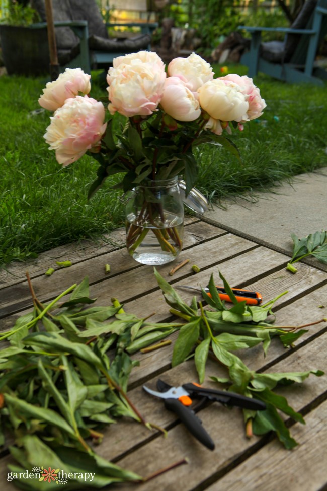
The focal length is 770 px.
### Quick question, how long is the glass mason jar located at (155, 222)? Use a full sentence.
In real life, the glass mason jar located at (155, 222) is about 0.16 m long.

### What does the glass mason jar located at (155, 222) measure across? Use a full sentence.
The width across the glass mason jar located at (155, 222) works out to 0.11 m.

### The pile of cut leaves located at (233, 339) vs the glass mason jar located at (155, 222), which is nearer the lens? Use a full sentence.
Of the pile of cut leaves located at (233, 339) and the glass mason jar located at (155, 222), nearest the camera position is the pile of cut leaves.

